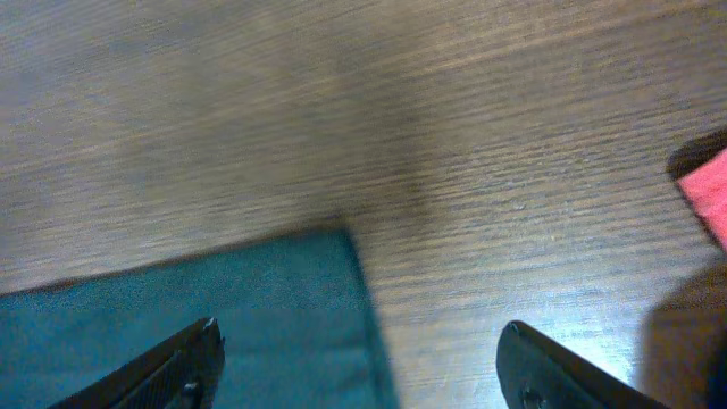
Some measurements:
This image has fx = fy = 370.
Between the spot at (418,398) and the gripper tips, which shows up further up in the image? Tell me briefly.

The gripper tips are further up in the image.

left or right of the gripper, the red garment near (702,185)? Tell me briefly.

Hmm, right.

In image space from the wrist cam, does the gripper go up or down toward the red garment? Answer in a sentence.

Go up.

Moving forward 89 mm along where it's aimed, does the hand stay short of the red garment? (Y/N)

N

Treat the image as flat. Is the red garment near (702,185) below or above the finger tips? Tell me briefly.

In the image, the red garment near (702,185) is above the finger tips.

